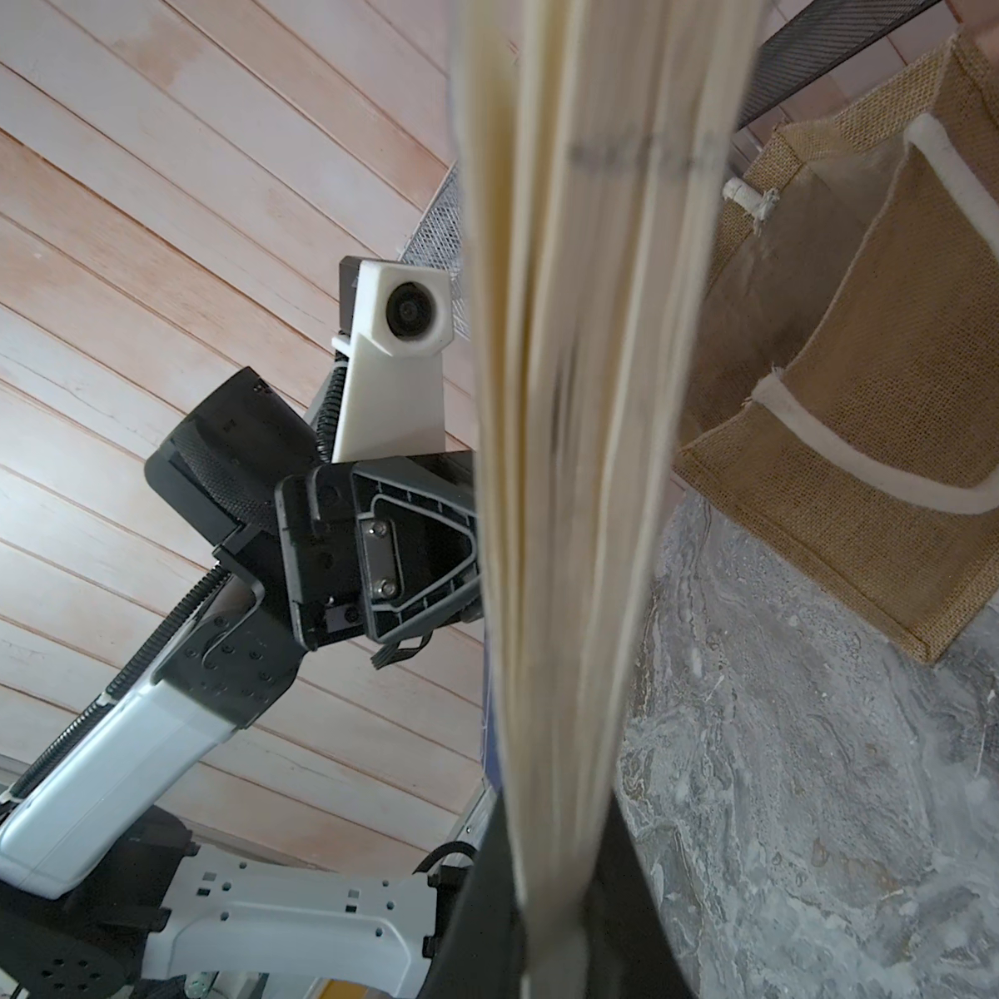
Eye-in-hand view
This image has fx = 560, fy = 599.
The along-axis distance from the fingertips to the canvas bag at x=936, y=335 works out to 26.6 cm.
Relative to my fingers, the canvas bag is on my right.
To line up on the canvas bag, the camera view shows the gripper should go up.
